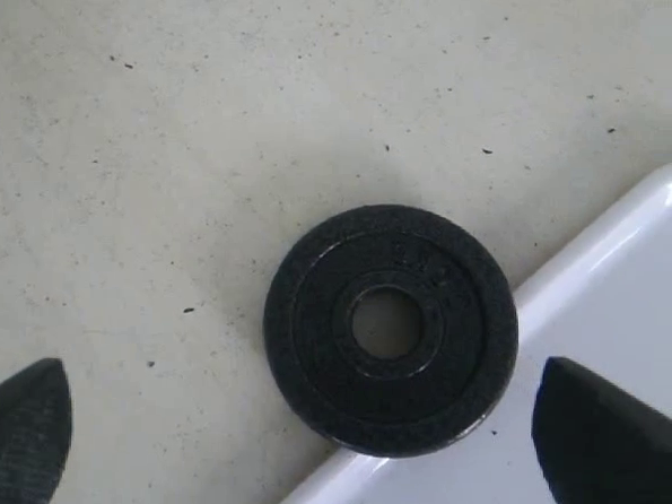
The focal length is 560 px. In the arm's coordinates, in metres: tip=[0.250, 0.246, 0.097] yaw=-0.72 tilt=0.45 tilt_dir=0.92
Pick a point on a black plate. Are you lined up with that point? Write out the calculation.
Black plate: at (322, 340)
Going straight down, the gripper lands at: (309, 357)
Offset right in the image ≈ 0.005 m
Offset up in the image ≈ 0.006 m
Image right, in the arm's axes = (cos(yaw), sin(yaw)) = (cos(-0.72), sin(-0.72)) = (0.752, -0.659)
Image up, in the arm's axes = (-sin(yaw), cos(yaw)) = (0.659, 0.752)
Move = offset right × image right + offset up × image up = 0.005 × (0.752, -0.659) + 0.006 × (0.659, 0.752) = (0.008, 0.001) m
Target = tip + move = (0.250, 0.246) + (0.008, 0.001) = (0.258, 0.247) m
Length of the move = √(0.008² + 0.001²) = 0.008 m
Lined up (within 0.02 m)? 0.008 < 0.02, so yes
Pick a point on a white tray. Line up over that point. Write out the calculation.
White tray: at (491, 487)
Going straight down, the gripper lands at: (309, 357)
Offset right in the image ≈ 0.071 m
Offset up in the image ≈ -0.049 m
Image right, in the arm's axes = (cos(yaw), sin(yaw)) = (cos(-0.72), sin(-0.72)) = (0.752, -0.659)
Image up, in the arm's axes = (-sin(yaw), cos(yaw)) = (0.659, 0.752)
Move = offset right × image right + offset up × image up = 0.071 × (0.752, -0.659) + (-0.049) × (0.659, 0.752) = (0.021, -0.084) m
Target = tip + move = (0.250, 0.246) + (0.021, -0.084) = (0.271, 0.162) m
Length of the move = √(0.021² + (-0.084)²) = 0.087 m
Lined up already (within 0.02 m)? 0.087 ≥ 0.02, so no
